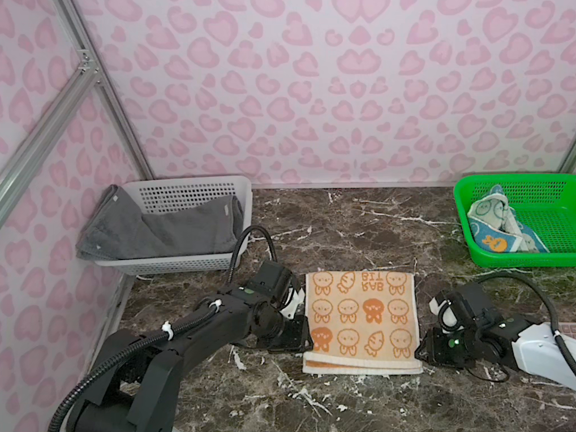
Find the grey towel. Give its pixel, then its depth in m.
(114, 229), 0.977 m
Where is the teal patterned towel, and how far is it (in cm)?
(495, 227), 106.2 cm
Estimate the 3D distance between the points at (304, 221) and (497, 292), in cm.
52.2
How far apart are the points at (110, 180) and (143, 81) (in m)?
0.26
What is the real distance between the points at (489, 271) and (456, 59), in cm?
51.2
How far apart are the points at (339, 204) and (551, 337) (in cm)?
69.8
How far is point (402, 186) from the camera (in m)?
1.24
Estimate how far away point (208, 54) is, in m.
0.96
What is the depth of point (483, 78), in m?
1.01
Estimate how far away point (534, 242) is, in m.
1.09
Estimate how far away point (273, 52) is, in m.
0.97
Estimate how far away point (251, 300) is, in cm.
65.3
